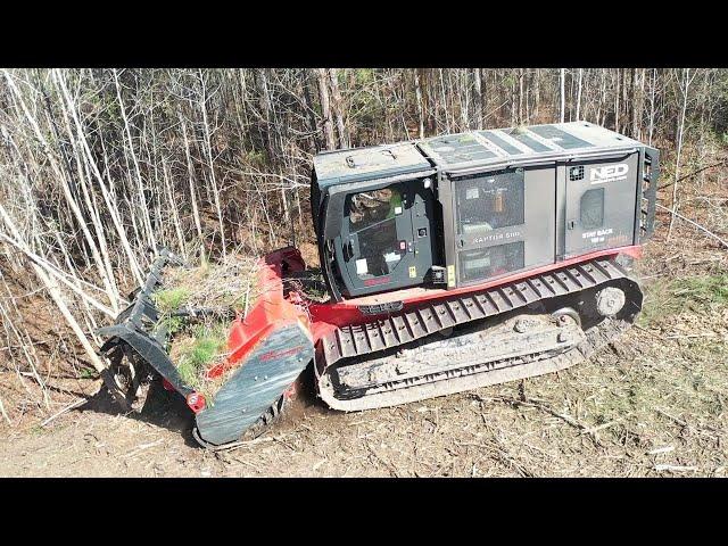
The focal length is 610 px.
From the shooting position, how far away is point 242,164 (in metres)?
12.4

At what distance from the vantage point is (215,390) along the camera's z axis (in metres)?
6.38

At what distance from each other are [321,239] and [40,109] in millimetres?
5019

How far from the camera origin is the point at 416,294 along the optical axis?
6770 millimetres

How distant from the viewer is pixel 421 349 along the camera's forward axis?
705cm

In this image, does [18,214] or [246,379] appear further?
[18,214]

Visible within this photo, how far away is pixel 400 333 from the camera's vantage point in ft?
22.8

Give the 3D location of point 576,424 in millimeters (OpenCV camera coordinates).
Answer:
(2181, 1561, 6316)

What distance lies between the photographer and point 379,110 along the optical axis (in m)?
13.8

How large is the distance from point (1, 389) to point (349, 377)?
5004mm

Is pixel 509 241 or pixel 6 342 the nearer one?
pixel 509 241

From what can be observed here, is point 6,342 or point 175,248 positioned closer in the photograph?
point 6,342

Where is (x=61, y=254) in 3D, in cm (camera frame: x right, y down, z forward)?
(-510, -32, 1038)

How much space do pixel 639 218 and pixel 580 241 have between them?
0.76 meters

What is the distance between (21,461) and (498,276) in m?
5.69

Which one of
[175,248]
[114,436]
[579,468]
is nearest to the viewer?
[579,468]

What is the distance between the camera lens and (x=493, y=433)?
639 cm

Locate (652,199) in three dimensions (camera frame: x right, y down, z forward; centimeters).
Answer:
(338, -86, 720)

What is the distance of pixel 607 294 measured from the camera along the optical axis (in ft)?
24.2

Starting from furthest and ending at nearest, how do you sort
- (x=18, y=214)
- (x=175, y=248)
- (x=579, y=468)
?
(x=175, y=248) → (x=18, y=214) → (x=579, y=468)

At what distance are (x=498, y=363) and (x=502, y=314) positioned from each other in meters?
0.58

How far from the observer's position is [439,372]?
7.05 meters

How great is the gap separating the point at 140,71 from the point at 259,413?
645 centimetres
